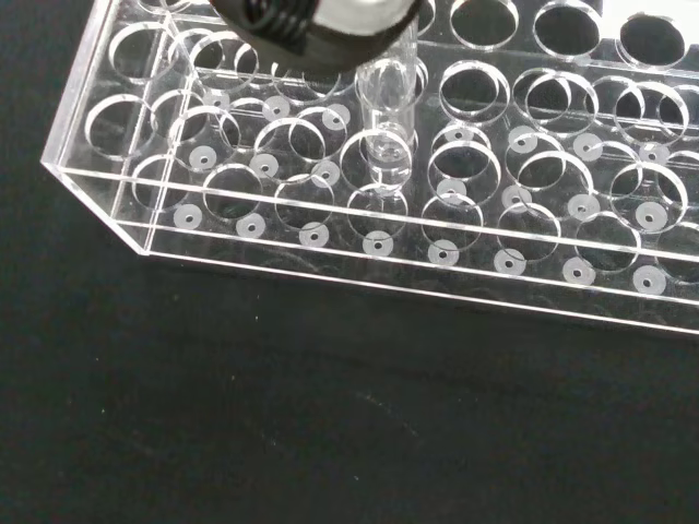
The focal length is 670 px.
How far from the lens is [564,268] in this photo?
0.788 ft

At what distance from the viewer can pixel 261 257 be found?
0.247 meters

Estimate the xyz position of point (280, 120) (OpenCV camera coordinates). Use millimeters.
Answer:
(-28, -56, 261)

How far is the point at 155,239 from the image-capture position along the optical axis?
25.0cm

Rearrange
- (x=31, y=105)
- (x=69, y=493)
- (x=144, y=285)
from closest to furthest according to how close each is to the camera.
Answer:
(x=69, y=493)
(x=144, y=285)
(x=31, y=105)

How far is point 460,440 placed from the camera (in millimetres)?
224

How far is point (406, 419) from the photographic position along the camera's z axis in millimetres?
227

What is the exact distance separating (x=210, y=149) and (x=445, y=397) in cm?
12.9

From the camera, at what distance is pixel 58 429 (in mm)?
231

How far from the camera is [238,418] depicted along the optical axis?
22.9 cm

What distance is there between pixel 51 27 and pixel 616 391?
0.267m

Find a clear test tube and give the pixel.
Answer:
[383,120]

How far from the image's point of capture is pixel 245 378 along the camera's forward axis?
23.4cm

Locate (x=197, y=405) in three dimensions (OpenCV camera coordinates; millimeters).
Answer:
(-54, 49, 231)

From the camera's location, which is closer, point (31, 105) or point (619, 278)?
point (619, 278)

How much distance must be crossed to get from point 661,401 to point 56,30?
279mm

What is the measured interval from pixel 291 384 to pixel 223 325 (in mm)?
33

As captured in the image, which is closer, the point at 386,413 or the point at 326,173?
the point at 386,413
